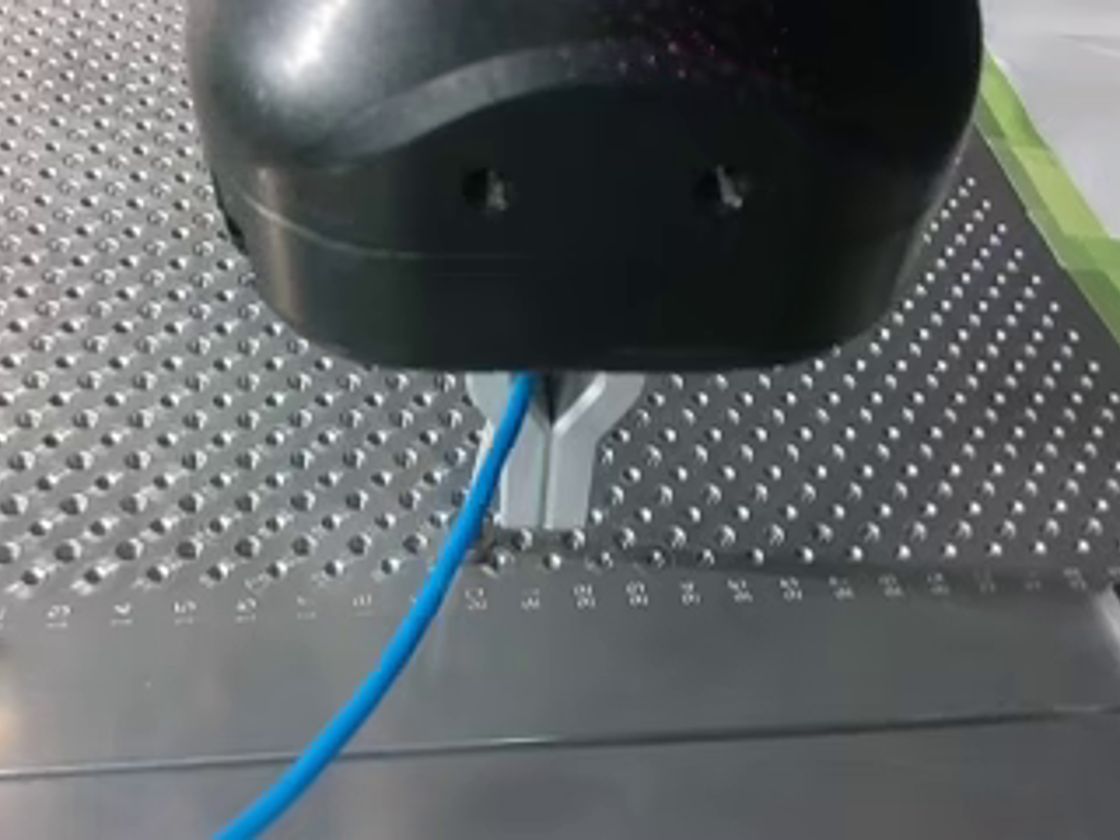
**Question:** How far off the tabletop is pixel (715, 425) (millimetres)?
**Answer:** approximately 0 millimetres

